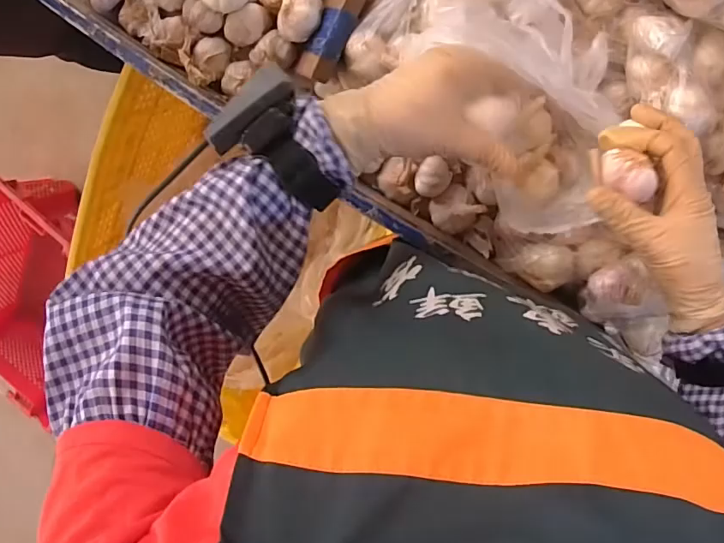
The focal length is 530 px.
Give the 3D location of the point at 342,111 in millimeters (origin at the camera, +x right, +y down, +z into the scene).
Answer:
(-15, -102, 334)

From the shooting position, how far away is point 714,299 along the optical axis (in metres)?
0.298

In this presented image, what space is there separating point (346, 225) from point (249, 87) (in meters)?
0.466

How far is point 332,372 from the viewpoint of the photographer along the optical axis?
0.250 metres

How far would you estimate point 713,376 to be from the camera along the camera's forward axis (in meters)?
0.319

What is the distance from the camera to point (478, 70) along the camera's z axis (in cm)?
34.6

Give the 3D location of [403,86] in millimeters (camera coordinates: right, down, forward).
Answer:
(25, -125, 343)

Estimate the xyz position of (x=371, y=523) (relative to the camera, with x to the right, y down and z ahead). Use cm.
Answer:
(-0.2, 9.8, 19.0)

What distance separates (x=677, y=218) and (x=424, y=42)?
0.750 ft

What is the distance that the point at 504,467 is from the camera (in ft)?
0.662

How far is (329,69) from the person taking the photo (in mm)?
440

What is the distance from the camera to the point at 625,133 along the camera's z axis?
0.326m

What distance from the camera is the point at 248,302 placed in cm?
36.6

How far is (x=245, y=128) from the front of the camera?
335 millimetres
